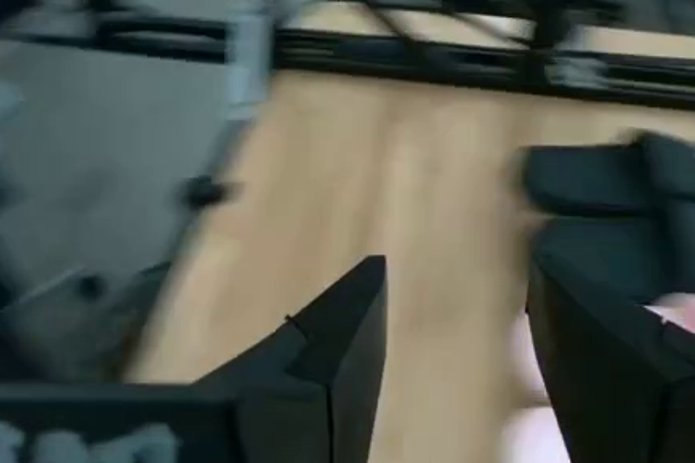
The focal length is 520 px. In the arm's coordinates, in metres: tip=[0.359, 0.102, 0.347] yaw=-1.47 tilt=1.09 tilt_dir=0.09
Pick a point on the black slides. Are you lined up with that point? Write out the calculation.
Black slides: pixel (644, 217)
Going straight down, the gripper lands: below the picture
Error right in the picture ≈ 0.213 m
Error up in the picture ≈ 0.237 m
Picture right, in the arm's axes = (cos(yaw), sin(yaw)) = (cos(-1.47), sin(-1.47)) = (0.101, -0.995)
Picture up, in the arm's axes = (-sin(yaw), cos(yaw)) = (0.995, 0.101)
Move = error right · picture right + error up · picture up = 0.213 · (0.101, -0.995) + 0.237 · (0.995, 0.101) = (0.257, -0.188) m
Target = tip + move = (0.359, 0.102) + (0.257, -0.188) = (0.616, -0.086) m
Length of the move = √(0.257² + (-0.188)²) = 0.318 m
Lined up (within 0.02 m)? 0.318 ≥ 0.02, so no
